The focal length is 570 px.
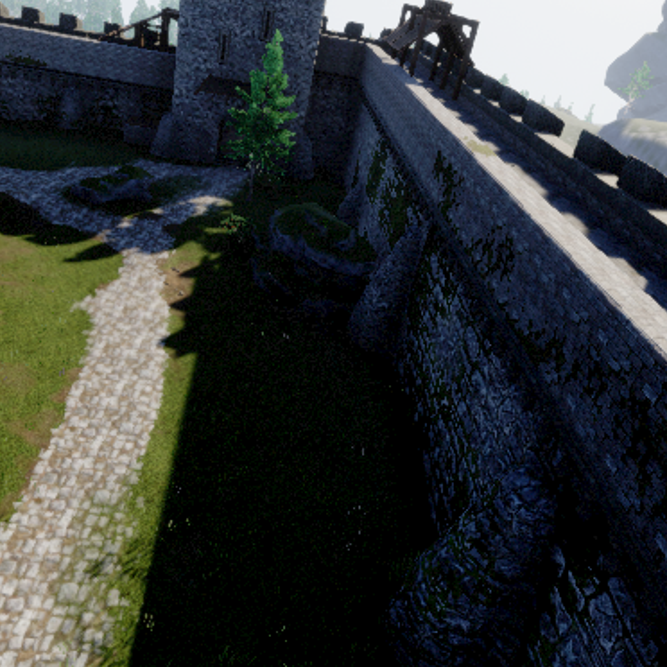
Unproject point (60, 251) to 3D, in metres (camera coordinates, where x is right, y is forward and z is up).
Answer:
(-13.33, 26.99, 4.08)

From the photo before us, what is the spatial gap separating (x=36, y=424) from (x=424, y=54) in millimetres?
36350

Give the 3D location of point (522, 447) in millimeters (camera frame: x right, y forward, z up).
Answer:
(4357, 14083, -2500)

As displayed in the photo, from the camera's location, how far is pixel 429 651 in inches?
570

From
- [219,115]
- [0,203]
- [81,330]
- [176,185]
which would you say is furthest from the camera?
[219,115]

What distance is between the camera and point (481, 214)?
16365 millimetres

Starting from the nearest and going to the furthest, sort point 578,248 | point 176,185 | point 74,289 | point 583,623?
point 583,623 → point 578,248 → point 74,289 → point 176,185

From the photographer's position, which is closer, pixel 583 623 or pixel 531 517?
pixel 583 623

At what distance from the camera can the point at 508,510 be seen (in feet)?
42.4

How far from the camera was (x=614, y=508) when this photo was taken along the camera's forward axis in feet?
32.6

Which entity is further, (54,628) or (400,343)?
(400,343)

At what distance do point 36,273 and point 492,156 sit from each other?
19.8 metres

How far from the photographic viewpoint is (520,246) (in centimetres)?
1387

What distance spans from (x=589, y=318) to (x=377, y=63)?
29.5 metres

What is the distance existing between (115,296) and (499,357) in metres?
17.2

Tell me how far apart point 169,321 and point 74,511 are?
9811mm

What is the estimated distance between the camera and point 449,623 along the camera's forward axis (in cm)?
1403

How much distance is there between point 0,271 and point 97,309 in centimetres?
472

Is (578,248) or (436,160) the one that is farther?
(436,160)

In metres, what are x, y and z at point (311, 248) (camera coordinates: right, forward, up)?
(-1.10, 27.43, 4.27)

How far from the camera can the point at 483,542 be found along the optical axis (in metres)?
13.3

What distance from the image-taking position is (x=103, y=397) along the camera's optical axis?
20008 millimetres

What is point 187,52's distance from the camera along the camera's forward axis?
3800 cm
